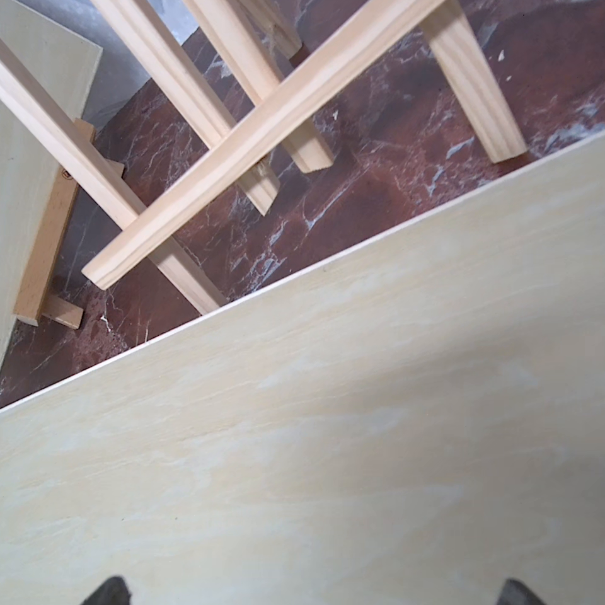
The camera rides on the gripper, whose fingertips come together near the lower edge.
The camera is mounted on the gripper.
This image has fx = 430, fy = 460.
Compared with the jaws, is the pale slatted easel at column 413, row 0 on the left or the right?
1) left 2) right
2
